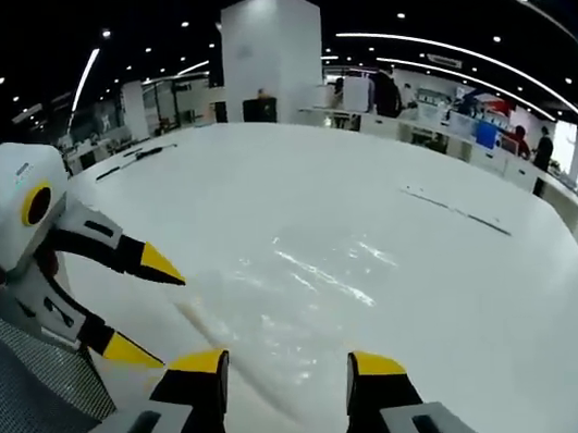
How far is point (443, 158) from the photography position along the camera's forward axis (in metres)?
0.790

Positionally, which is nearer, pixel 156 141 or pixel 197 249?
pixel 197 249

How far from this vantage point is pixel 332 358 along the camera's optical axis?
168mm

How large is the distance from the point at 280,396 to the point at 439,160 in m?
0.923

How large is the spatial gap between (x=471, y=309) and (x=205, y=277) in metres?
0.329

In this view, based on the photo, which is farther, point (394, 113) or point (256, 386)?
point (394, 113)

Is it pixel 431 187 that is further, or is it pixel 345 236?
pixel 431 187

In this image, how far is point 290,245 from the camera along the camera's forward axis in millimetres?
308

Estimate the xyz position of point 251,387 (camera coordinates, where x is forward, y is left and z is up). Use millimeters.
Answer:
(145, 30, -137)

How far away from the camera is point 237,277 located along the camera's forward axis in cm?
25.7

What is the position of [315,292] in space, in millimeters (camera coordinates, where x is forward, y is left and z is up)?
(237, -28, -81)

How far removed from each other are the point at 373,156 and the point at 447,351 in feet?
2.128

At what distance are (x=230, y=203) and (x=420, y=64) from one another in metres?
6.545

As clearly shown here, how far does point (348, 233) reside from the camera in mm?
330

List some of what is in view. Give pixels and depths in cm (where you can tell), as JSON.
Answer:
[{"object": "bag", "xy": [307, 279], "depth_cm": 25.4}, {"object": "white pillar", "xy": [269, 51], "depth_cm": 202.3}, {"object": "thin dark strip", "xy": [489, 224]}]

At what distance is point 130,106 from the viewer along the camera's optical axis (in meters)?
4.257

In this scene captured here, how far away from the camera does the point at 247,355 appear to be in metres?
0.172

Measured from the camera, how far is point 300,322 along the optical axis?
20.3 centimetres
